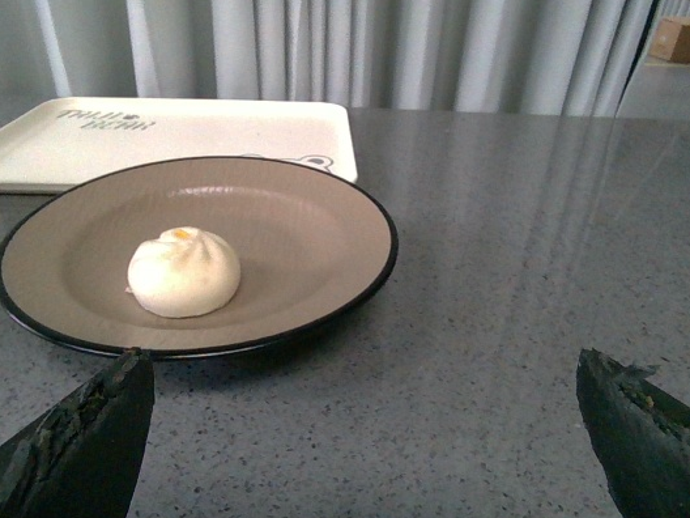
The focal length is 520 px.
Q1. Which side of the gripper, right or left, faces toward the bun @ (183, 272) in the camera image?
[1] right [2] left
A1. 2

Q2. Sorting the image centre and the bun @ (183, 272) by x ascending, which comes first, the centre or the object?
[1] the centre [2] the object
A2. 2

